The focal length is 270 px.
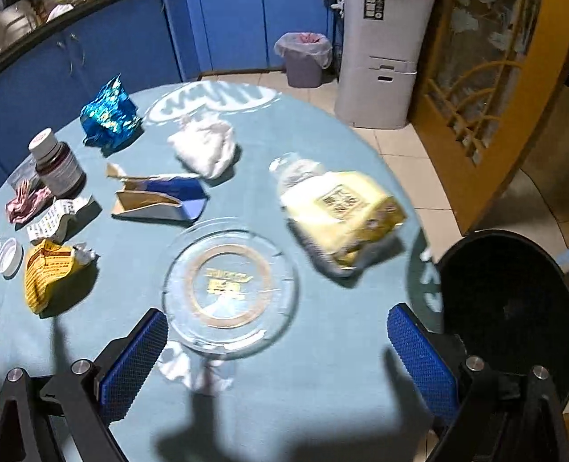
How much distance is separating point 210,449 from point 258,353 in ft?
0.218

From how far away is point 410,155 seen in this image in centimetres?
110.7

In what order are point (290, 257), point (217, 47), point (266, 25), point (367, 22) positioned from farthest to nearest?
point (217, 47)
point (266, 25)
point (367, 22)
point (290, 257)

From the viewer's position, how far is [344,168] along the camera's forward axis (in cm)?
22.7

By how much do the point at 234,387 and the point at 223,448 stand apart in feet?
0.127

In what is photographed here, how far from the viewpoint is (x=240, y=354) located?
0.146m

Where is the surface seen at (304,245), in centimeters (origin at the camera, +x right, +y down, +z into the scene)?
(1.3, 1.0, 18.5)

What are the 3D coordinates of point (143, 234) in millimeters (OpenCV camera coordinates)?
(-109, 3, 192)

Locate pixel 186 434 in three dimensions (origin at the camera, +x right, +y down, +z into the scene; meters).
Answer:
(-0.055, 0.116, 0.116)

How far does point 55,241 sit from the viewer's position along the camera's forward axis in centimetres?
18.0

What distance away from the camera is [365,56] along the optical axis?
0.917 metres

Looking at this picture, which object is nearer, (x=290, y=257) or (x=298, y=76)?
(x=290, y=257)

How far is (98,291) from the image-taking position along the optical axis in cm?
16.4

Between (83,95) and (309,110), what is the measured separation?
2.441 ft

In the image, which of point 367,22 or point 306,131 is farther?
point 367,22

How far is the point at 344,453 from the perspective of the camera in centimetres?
11.1

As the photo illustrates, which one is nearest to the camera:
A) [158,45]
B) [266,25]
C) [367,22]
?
[367,22]

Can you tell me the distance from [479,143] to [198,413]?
100.5 cm

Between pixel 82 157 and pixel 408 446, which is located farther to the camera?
pixel 82 157

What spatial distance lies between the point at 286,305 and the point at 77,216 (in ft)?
0.676

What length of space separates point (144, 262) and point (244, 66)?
175.2 centimetres

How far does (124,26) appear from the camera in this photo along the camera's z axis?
67.1cm

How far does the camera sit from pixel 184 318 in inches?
6.19
